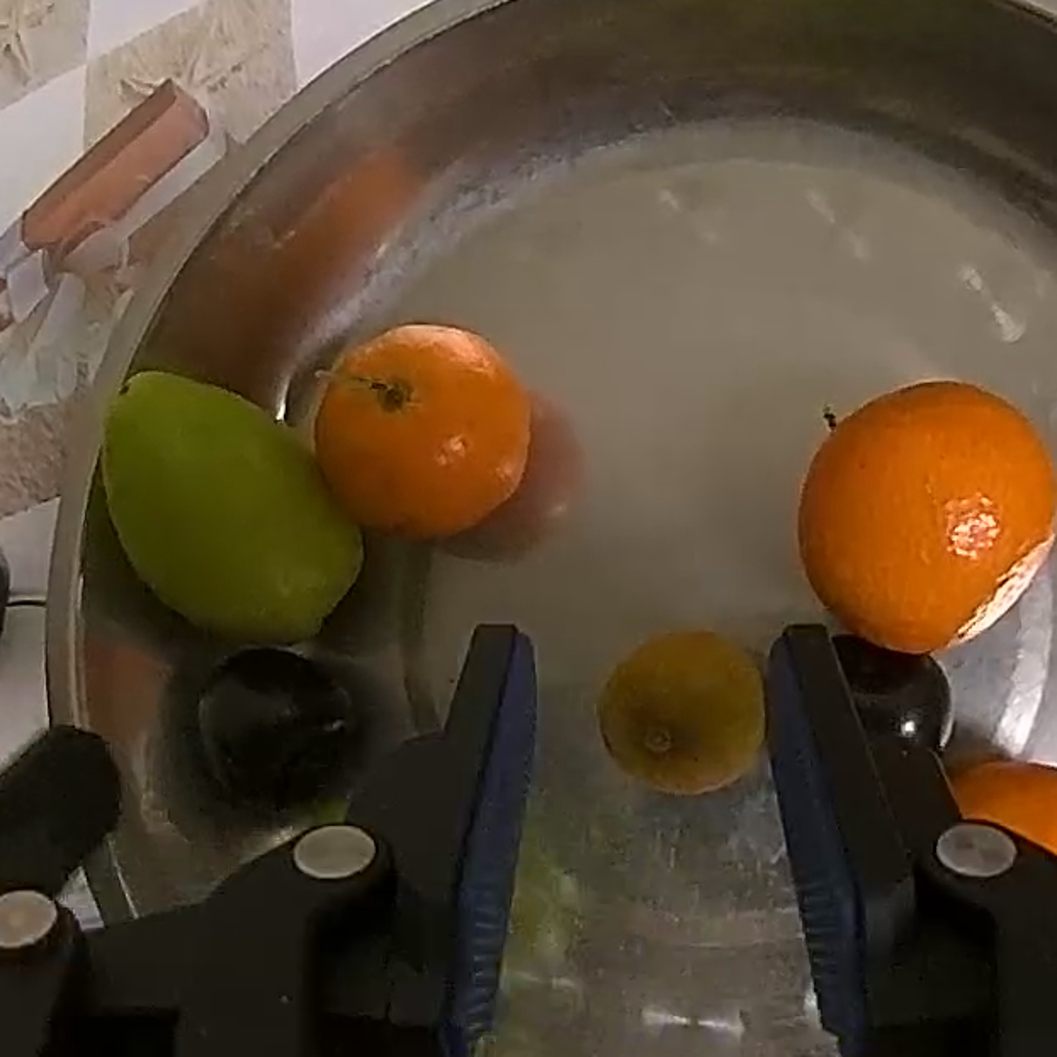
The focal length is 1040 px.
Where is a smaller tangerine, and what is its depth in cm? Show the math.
Position in the image: (423, 413)
Endpoints: (313, 431), (531, 431)
Span in pixels = 531 - 313 = 218 px
Real span ≈ 3.7 cm
Distance from the camera = focal length · real span / span in pixels = 1040 · 3.7 / 218 = 17.7 cm
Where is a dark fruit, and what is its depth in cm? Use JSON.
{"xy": [272, 721], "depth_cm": 16.5}
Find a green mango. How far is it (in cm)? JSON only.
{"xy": [225, 522], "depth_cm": 15.9}
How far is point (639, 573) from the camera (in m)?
0.179
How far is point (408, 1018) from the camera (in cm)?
6.5
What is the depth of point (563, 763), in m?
0.172
